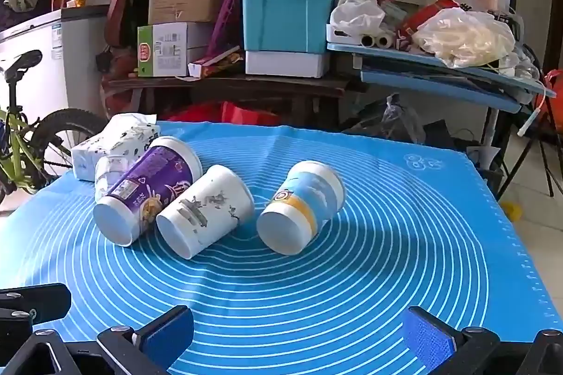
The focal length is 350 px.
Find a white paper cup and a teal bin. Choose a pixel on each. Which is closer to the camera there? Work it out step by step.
White paper cup: pixel (220, 202), depth ≈ 30.3 cm
Teal bin: pixel (284, 11), depth ≈ 94.2 cm
Comparison: 30.3 < 94.2
Closer: white paper cup
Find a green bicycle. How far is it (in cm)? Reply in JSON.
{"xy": [41, 150], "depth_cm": 75.4}
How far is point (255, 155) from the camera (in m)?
0.523
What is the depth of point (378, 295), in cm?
28.6
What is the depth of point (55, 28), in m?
0.933
